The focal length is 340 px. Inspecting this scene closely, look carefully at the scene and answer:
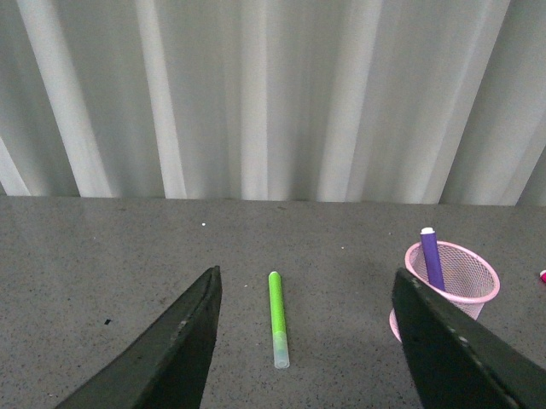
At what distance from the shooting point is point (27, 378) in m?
0.33

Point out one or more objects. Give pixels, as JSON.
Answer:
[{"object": "cup", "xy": [465, 290]}]

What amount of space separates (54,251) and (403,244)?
53.5 centimetres

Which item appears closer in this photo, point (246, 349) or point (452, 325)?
point (452, 325)

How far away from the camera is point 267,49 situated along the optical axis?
0.49m

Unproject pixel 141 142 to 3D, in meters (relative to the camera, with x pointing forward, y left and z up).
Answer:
(0.624, 0.243, 0.123)

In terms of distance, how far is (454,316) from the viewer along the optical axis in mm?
76

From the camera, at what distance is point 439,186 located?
653mm

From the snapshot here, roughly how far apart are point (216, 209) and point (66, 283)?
260 millimetres

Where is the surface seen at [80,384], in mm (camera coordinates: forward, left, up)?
(328, 187, -170)

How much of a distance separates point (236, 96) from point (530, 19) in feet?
1.52

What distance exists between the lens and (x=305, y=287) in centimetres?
45.4

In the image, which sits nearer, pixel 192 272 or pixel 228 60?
pixel 192 272

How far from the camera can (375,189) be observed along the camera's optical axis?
0.69 metres

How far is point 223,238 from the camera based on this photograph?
542mm

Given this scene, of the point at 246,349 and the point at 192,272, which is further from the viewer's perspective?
the point at 192,272

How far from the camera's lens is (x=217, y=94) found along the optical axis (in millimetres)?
582

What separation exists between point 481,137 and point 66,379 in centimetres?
73.0
